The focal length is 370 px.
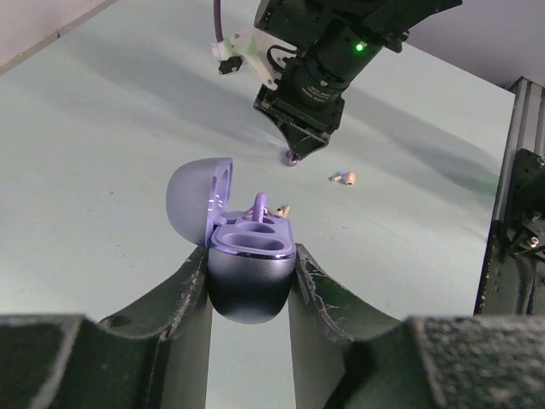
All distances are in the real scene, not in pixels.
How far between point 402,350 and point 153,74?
23.64 inches

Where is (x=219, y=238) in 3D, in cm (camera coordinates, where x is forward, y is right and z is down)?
(11.8, -1.7, 1.1)

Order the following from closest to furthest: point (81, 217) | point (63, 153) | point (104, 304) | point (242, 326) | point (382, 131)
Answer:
point (242, 326)
point (104, 304)
point (81, 217)
point (63, 153)
point (382, 131)

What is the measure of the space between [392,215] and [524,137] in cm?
33.0

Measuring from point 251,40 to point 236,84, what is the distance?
187mm

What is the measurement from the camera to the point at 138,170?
1.531 feet

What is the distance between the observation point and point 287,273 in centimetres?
11.3

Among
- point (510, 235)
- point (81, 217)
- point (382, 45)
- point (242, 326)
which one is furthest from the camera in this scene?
point (510, 235)

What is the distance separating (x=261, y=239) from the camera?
0.381 feet

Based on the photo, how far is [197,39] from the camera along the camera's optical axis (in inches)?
24.51

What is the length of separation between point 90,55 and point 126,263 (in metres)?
0.35

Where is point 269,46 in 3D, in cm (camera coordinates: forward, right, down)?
(40.5, -0.4, -17.3)

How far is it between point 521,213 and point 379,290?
0.26 metres

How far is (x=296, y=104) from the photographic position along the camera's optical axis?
1.347ft

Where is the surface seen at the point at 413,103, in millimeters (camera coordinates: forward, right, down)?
(641, 241, -173)

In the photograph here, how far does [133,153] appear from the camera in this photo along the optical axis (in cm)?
47.9

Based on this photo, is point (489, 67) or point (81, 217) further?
point (489, 67)

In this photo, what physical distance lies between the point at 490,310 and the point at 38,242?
536 millimetres

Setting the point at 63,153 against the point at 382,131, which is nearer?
the point at 63,153

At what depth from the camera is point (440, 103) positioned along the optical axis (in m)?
0.66

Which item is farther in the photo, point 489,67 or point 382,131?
point 489,67

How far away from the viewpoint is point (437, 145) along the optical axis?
599mm

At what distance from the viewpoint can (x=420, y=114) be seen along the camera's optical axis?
62.9cm
